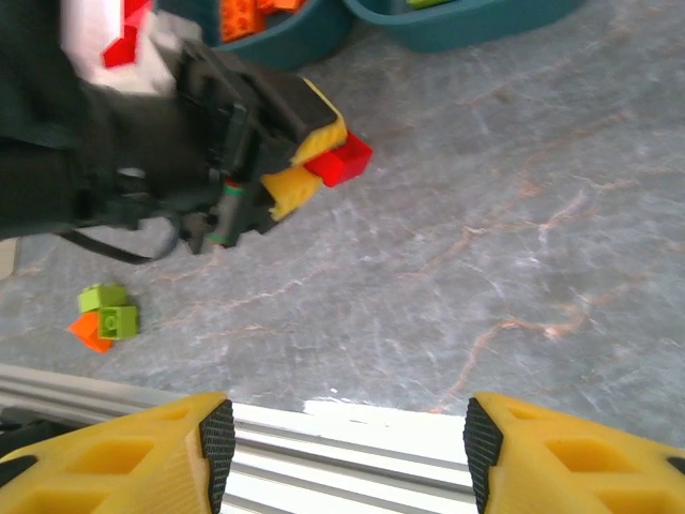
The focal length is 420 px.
Which sideways direction, as seen in the image, moves the gripper away from the orange lego at x=84, y=327? right
From the green lego at x=118, y=321 to the orange lego at x=84, y=327: what is the 3D move in camera-relative left/right, up/down and forward/back? No need to be exact. left: 4 centimetres, down: 1 centimetre, forward: 1 centimetre
